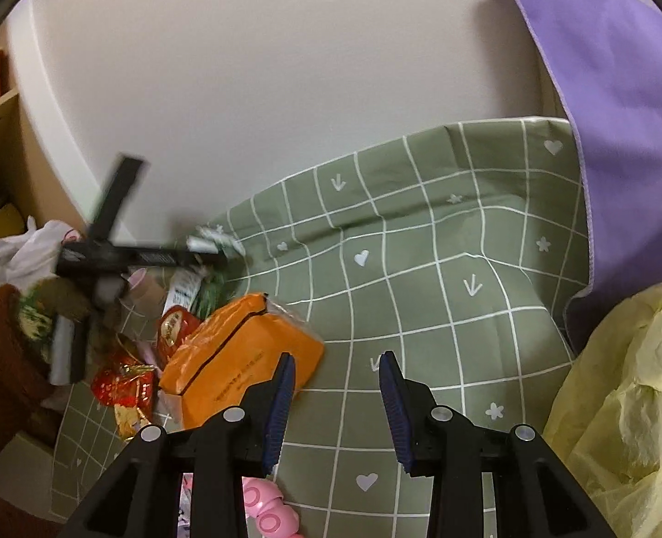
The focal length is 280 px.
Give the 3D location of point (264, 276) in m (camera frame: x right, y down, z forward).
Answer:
(-0.080, 0.009, 0.335)

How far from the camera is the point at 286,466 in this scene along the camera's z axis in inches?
6.86

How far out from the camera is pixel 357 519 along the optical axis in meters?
0.133

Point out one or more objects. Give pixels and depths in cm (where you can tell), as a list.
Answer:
- purple cloth (622, 118)
- pink toy (272, 514): 13.2 cm
- yellow bag (622, 394)

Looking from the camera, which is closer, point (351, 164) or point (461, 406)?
point (461, 406)

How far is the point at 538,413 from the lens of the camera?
14.0 cm

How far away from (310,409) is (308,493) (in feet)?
0.229

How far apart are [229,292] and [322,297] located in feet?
0.430

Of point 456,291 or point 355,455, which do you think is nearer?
point 355,455

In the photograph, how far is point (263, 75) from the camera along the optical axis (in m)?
0.226

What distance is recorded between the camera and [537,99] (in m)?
0.179

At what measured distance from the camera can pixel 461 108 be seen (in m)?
0.214

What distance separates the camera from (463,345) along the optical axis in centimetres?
18.9

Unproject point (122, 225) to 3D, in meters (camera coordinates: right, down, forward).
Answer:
(-0.371, -0.085, 0.403)

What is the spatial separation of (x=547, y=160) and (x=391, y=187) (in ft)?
0.444

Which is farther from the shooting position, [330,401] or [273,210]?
[273,210]

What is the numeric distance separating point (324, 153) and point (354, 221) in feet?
0.266

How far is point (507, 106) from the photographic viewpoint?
0.197 m
